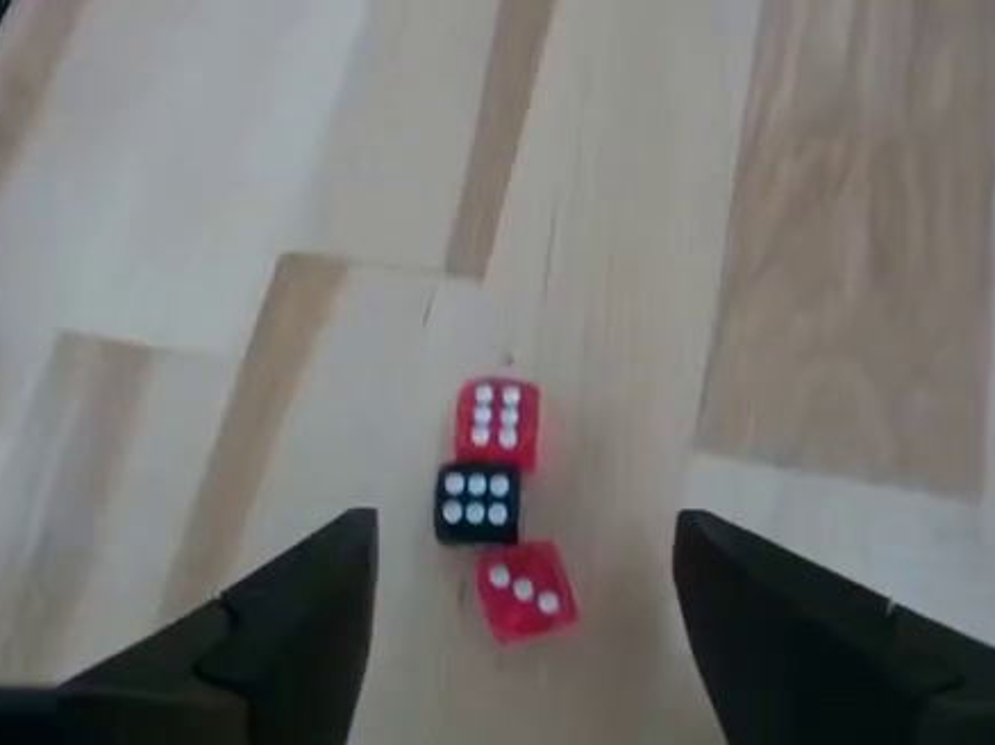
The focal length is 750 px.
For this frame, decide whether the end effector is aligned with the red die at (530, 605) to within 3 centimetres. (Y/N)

Y

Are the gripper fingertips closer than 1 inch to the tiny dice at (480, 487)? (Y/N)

Y

